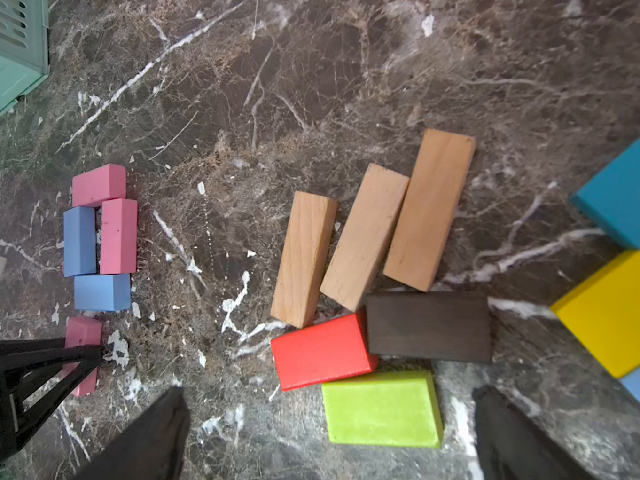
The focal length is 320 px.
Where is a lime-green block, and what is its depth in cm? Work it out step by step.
Location: (380, 407)
Endpoints: (325, 409), (438, 409)
Size in the image = 438 - 325 = 113 px
Physical size: about 6.1 cm
Distance = focal length * physical size / size in the image = 320 * 6.1 / 113 = 17.3 cm
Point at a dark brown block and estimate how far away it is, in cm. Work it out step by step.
Location: (418, 325)
Endpoints: (367, 325), (489, 327)
Size in the image = sqrt((489 - 367)^2 + (327 - 325)^2) = 122 px
Physical size: about 5.9 cm
Distance = focal length * physical size / size in the image = 320 * 5.9 / 122 = 15.5 cm
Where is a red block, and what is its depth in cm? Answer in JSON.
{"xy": [318, 354], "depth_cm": 18.3}
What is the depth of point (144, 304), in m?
0.272
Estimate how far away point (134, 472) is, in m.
0.070
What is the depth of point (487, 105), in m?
0.164
